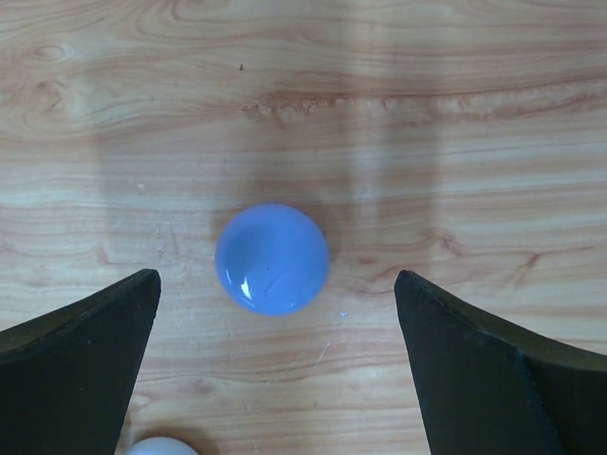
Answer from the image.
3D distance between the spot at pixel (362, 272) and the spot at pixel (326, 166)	5.2 cm
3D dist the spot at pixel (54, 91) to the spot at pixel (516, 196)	20.7 cm
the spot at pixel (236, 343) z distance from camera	19.6 cm
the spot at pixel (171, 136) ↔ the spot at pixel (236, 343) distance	10.3 cm
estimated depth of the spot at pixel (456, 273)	18.3 cm
